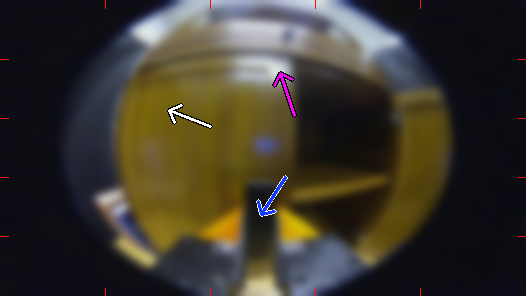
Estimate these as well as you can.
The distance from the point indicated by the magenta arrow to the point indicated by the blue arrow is 0.187m.
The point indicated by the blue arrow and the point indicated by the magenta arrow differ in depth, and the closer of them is the point indicated by the blue arrow.
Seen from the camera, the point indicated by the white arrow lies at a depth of 0.128m.
